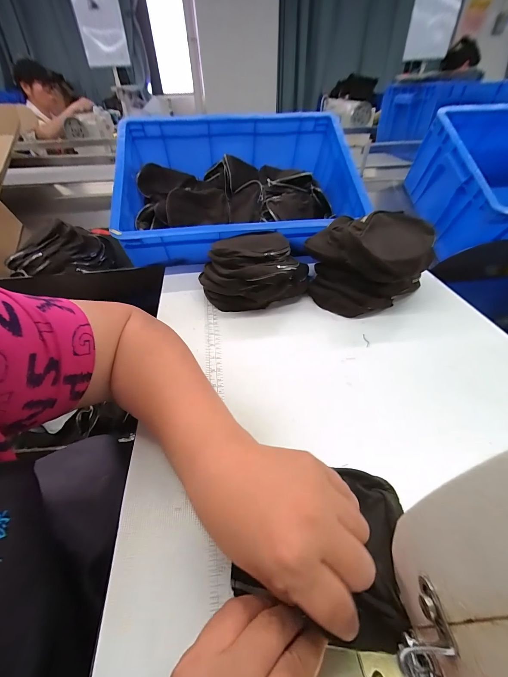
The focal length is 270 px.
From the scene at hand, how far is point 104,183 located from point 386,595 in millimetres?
1090

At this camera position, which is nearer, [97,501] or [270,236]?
[97,501]

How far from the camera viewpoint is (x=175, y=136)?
27.27 inches

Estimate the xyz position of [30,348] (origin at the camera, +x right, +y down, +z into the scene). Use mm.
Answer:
(-172, 7, 212)

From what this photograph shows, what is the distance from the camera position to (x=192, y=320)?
17.80 inches

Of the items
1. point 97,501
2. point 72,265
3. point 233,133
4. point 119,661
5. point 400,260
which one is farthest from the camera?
point 233,133

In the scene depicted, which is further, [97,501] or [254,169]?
[254,169]

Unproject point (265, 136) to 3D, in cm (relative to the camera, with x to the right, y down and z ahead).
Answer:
(3.1, -53.2, 72.3)

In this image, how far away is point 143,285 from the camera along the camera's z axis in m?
0.601

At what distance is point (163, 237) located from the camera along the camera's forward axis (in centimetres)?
53.0

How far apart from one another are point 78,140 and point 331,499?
5.464 feet

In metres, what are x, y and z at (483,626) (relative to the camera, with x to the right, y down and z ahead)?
(0.061, 0.076, 0.073)

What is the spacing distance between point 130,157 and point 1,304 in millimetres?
591

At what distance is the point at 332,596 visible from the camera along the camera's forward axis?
15.0 cm

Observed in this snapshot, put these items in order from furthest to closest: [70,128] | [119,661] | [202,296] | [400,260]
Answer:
[70,128], [202,296], [400,260], [119,661]

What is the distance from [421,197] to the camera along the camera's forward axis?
82.0 cm

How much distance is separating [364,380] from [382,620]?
9.56 inches

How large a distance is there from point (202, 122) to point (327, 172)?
343 millimetres

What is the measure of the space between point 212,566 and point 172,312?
356 mm

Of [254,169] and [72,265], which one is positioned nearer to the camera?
[72,265]

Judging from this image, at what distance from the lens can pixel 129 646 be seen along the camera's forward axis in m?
0.193

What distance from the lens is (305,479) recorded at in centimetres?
18.0

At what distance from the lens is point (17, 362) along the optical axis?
0.202m
